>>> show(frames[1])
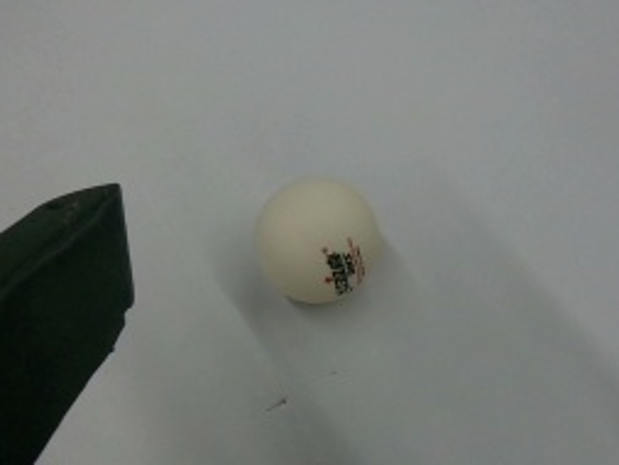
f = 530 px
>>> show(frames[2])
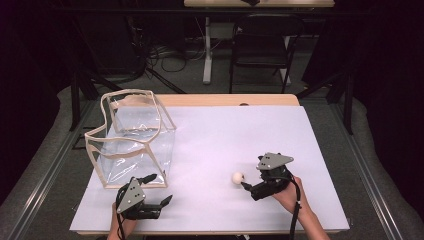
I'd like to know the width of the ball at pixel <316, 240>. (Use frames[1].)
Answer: 3.8 cm
